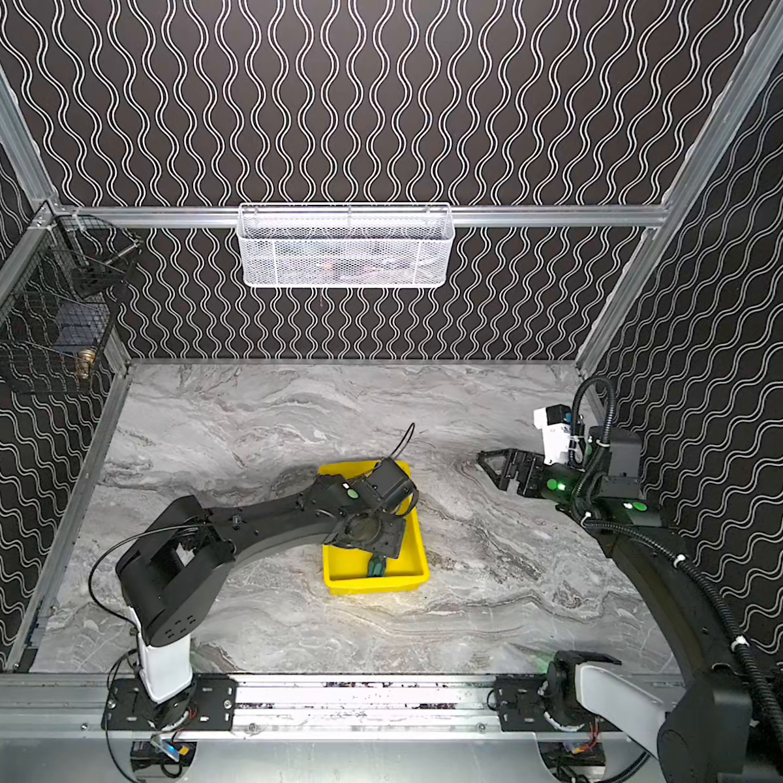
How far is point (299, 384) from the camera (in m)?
1.197
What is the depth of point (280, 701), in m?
0.773
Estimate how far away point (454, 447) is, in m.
1.072
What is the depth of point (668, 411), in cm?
96.1
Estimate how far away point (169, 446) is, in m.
1.080
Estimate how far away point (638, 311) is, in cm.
106.5
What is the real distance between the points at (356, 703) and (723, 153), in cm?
111.0
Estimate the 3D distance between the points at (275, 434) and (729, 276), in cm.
87.9
